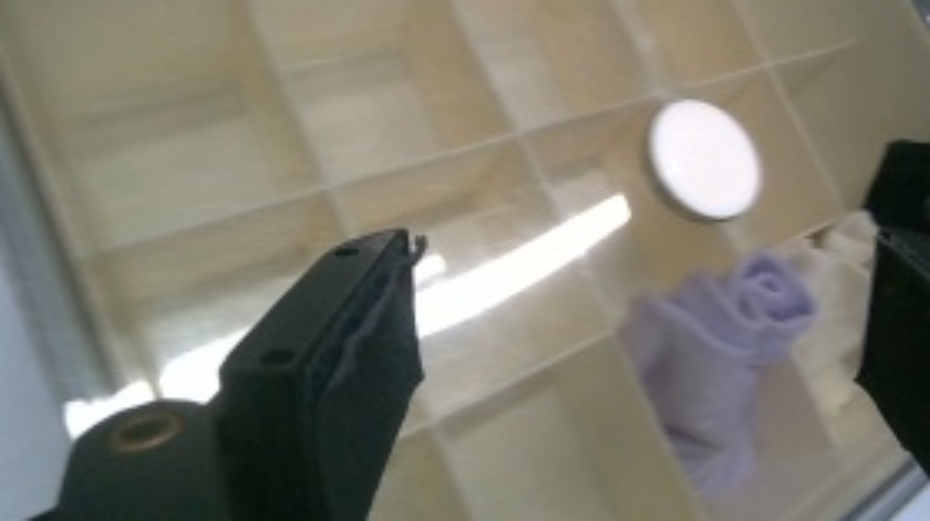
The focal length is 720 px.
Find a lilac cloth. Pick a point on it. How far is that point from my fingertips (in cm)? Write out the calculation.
Where the fingertips would meet: pixel (633, 280), depth ≈ 11.4 cm
Lilac cloth: pixel (709, 333), depth ≈ 20.1 cm
Forward = object depth - fingertip depth = 20.1 - 11.4 = 8.7 cm
Right of the fingertips ≈ 2.8 cm
Down from the fingertips ≈ 2.1 cm
Straight-line distance = sqrt(forward^2 + right^2 + down^2) = sqrt(8.7^2 + 2.8^2 + 2.1^2) = 9.4 cm
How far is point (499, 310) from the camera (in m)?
0.24
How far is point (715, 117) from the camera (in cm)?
20.5
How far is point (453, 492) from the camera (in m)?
0.17
